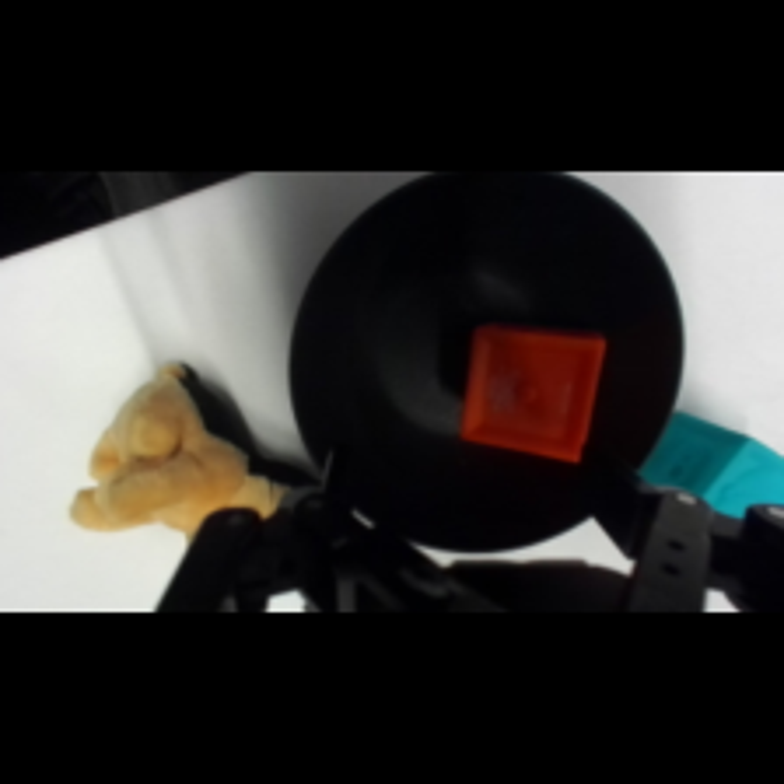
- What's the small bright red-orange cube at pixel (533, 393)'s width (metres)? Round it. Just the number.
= 0.05
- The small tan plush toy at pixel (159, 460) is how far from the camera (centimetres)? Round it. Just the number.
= 19
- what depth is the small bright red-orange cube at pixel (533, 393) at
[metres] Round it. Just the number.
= 0.20
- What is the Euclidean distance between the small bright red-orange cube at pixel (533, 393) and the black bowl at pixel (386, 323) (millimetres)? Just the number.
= 88
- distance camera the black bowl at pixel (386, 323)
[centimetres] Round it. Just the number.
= 24
